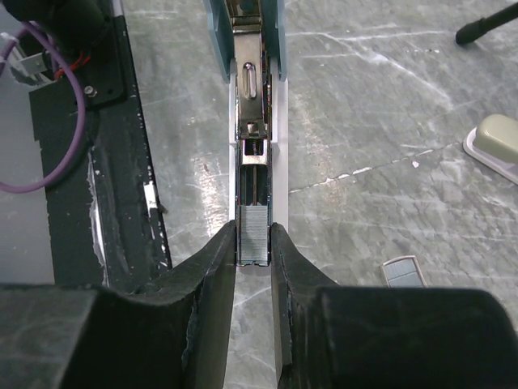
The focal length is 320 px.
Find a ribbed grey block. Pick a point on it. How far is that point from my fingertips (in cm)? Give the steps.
Where the fingertips would meet: at (253, 232), depth: about 14.9 cm
Ribbed grey block: at (254, 216), depth: about 14.2 cm
Ahead = object depth - fingertip depth = 14.2 - 14.9 = -0.7 cm
Right of the fingertips: about 0.1 cm
Down from the fingertips: about -0.8 cm
Total distance = sqrt(ahead^2 + right^2 + down^2) = sqrt((-0.7)^2 + 0.1^2 + (-0.8)^2) = 1.1 cm
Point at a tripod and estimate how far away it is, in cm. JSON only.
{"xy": [472, 32], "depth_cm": 31.1}
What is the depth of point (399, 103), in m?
0.32
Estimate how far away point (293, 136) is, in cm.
32.6
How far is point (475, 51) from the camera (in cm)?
32.6
